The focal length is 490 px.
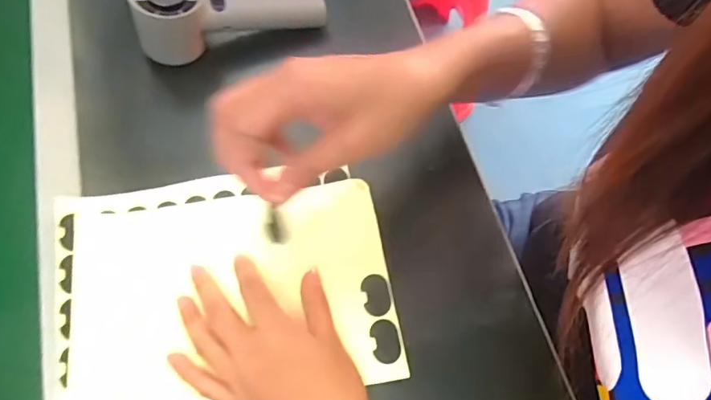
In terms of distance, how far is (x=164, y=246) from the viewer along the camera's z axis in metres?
0.351

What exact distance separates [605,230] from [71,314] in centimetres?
33.5

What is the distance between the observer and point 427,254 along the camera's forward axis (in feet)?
1.401

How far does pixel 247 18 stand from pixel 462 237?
0.856 feet

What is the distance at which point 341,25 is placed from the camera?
0.713m

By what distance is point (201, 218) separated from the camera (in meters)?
0.360

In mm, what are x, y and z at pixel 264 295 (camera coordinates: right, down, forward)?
(-59, 62, 310)

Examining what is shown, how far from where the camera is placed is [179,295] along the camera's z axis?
33.5cm

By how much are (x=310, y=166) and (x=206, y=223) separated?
0.444 feet

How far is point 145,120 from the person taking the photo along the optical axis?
41.2 cm

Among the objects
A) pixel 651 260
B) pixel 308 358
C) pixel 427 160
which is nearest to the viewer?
pixel 651 260

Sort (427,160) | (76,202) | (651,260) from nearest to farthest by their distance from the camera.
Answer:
1. (651,260)
2. (76,202)
3. (427,160)

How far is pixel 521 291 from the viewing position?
1.142 ft

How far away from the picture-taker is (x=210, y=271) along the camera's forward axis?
1.112ft

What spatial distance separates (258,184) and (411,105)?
0.302 feet

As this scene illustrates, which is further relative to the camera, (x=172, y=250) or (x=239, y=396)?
(x=172, y=250)

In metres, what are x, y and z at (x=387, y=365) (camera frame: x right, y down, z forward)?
(0.021, 0.111, 0.322)

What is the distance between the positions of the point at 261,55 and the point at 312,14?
0.059 meters

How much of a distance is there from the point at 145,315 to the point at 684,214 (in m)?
0.322

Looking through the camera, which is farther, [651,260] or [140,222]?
[140,222]

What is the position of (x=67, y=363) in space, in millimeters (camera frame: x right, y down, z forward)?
(-187, 106, 307)

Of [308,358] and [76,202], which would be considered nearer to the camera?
[308,358]

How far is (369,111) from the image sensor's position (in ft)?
0.810
